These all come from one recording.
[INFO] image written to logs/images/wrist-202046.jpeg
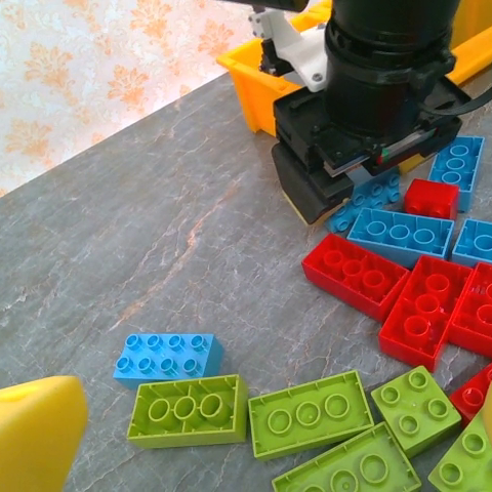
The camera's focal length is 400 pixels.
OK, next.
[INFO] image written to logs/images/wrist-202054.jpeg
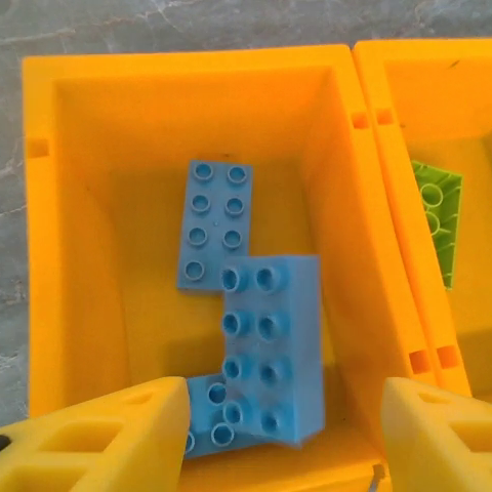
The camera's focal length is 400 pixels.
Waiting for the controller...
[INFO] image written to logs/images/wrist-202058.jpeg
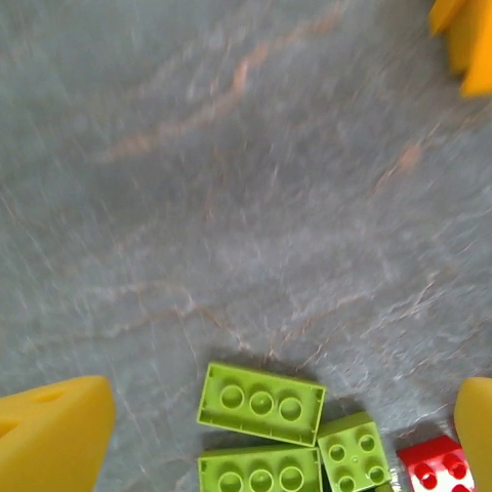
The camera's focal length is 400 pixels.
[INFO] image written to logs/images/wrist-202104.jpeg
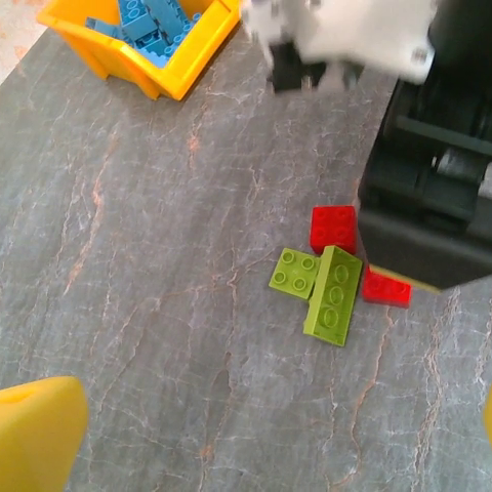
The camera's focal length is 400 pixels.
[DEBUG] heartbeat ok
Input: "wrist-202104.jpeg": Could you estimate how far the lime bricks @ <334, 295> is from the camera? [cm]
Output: 28.4
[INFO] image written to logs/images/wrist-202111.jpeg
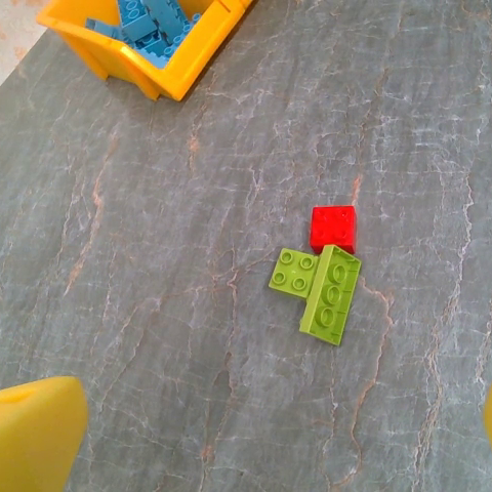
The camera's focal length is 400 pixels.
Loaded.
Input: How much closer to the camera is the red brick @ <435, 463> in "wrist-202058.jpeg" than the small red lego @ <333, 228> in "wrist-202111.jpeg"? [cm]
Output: 8.8
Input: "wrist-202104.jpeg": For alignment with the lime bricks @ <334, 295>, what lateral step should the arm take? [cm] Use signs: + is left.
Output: -3.5
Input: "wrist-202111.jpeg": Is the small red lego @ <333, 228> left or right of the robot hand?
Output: right
